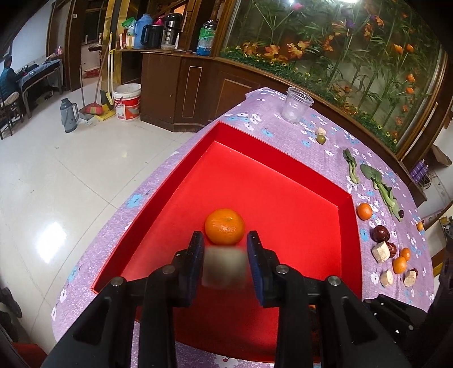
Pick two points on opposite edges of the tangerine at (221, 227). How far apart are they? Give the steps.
Physical size ≈ 3.4 cm
Endpoints: (204, 227), (244, 227)
Apparent size = 244 - 204 = 40 px
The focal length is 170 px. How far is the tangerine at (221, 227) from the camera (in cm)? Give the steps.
Distance = focal length · physical size / apparent size = 170 · 3.4 / 40 = 14.4 cm
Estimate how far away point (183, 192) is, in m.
0.17
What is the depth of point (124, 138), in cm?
129.8
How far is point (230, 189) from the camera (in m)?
0.20
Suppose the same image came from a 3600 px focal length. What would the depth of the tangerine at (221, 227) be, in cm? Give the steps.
Distance = focal length · physical size / apparent size = 3600 · 3.4 / 40 = 306.0 cm
